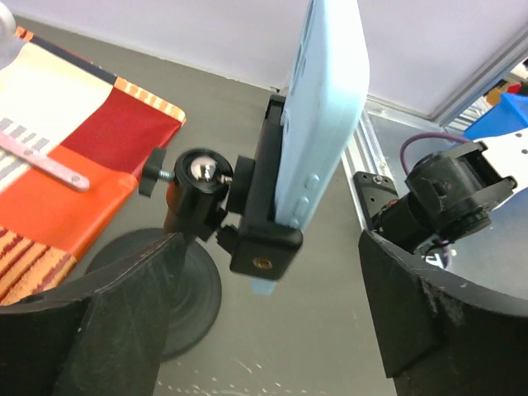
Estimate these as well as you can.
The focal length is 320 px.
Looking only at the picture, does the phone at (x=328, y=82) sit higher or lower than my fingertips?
Higher

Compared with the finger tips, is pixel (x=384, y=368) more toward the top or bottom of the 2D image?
Bottom

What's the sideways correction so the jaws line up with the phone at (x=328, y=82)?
Right: 1.4 centimeters

